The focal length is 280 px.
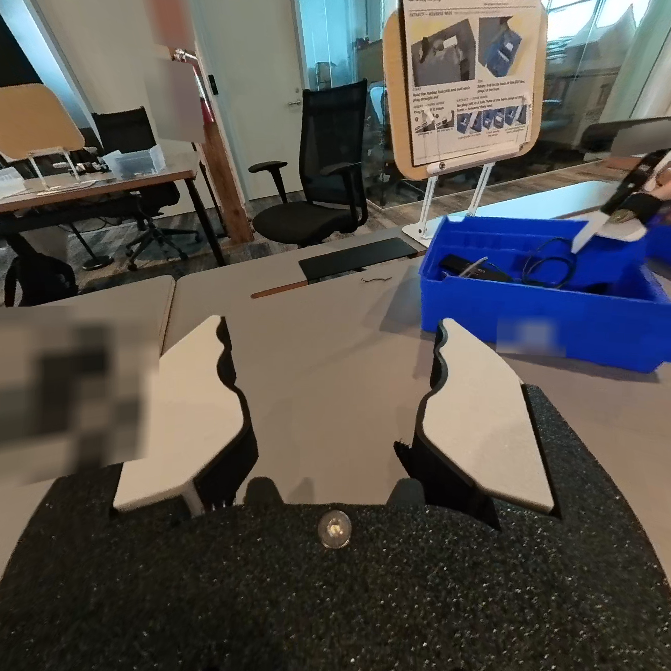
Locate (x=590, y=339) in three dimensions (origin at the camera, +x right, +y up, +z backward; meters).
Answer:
(0.302, -0.005, -0.333)

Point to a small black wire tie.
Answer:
(375,279)

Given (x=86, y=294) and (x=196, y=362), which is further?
(x=86, y=294)

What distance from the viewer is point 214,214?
3337 mm

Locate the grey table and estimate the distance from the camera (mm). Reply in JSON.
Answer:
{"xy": [308, 363], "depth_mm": 399}

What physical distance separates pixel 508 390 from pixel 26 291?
259.8cm

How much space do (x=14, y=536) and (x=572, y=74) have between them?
5000 millimetres

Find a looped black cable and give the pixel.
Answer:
(552, 261)

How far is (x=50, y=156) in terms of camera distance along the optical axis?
1392 mm

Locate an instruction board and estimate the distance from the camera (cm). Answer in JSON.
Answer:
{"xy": [464, 83], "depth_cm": 48.5}

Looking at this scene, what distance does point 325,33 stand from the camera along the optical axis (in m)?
2.898

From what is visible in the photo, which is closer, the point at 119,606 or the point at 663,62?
the point at 119,606

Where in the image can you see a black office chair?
(326, 181)

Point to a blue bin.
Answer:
(454, 312)

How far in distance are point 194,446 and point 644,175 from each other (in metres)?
0.547

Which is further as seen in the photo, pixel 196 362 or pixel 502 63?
pixel 502 63

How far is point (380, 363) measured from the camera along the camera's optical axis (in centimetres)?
38.6

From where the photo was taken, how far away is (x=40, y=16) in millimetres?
2268

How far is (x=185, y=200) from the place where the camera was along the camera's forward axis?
11.086ft

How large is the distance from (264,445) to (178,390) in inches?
10.08

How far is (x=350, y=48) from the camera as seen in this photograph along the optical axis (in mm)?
3034

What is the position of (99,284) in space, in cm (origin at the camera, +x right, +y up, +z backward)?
(-187.5, 40.6, -223.2)

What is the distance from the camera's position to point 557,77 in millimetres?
3104
